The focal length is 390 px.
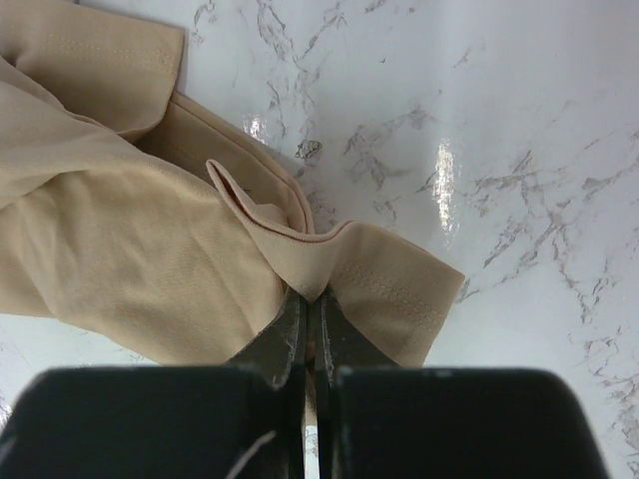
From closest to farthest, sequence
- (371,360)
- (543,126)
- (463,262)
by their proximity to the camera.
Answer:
1. (371,360)
2. (543,126)
3. (463,262)

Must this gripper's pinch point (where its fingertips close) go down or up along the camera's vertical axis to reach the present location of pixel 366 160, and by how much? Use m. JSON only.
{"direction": "up", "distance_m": 0.057}

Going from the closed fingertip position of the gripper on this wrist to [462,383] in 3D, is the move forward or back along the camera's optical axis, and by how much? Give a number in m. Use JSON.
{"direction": "back", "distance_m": 0.116}

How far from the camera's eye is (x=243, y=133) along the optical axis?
18.4cm

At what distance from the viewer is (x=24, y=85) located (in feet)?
0.59

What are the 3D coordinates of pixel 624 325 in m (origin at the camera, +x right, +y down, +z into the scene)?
(0.141, 0.039, 0.177)

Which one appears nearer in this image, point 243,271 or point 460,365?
point 243,271

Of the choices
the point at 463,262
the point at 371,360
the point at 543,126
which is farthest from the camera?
the point at 463,262

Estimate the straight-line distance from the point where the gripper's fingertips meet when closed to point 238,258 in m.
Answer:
0.04

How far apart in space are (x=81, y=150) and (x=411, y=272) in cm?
14.5

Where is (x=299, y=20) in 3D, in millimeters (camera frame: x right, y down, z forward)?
(-8, -93, 163)

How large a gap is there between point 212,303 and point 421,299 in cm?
9.0

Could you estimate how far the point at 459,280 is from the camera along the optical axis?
0.15 m

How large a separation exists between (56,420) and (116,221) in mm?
160

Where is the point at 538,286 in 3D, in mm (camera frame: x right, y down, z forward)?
(102, 22, 179)

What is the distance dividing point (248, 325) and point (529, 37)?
0.535ft

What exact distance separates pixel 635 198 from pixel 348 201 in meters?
0.12

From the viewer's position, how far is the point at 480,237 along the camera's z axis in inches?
6.98

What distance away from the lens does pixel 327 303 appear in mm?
121

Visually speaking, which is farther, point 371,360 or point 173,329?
point 173,329

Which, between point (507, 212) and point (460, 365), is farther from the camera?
point (460, 365)

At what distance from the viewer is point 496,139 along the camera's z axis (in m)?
0.16

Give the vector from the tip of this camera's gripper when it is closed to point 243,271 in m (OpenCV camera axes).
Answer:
(-0.030, -0.007, 0.017)

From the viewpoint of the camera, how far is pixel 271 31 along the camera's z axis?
0.17m

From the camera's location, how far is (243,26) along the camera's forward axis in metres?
0.17

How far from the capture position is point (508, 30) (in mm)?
149
